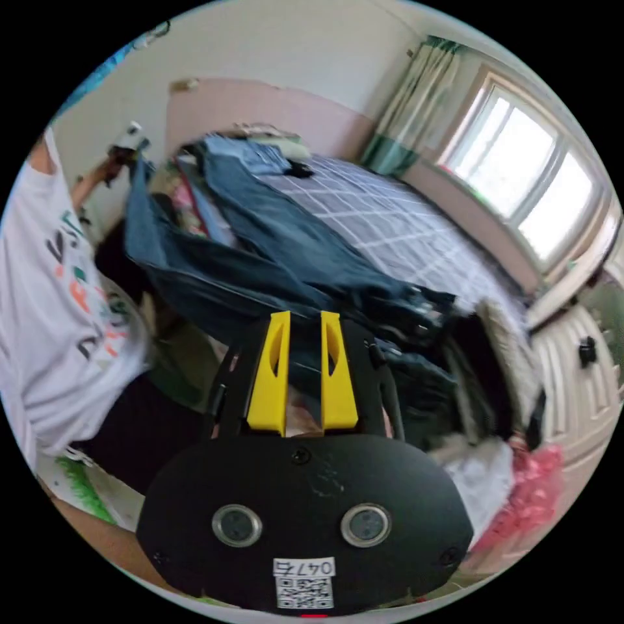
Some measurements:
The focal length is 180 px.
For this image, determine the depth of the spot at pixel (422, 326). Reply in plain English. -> The camera sees the spot at pixel (422, 326) at a depth of 368 mm.
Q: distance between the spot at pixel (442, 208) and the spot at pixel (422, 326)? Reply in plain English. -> The distance of the spot at pixel (442, 208) from the spot at pixel (422, 326) is about 1805 mm.
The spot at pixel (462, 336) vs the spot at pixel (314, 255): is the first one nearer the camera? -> Yes.
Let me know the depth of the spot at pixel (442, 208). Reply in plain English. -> The image puts the spot at pixel (442, 208) at a depth of 1364 mm.
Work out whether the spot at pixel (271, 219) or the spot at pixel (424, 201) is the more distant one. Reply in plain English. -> Of the spot at pixel (271, 219) and the spot at pixel (424, 201), the camera is farther from the spot at pixel (424, 201).
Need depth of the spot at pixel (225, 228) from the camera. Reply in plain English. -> Seen from the camera, the spot at pixel (225, 228) lies at a depth of 422 mm.
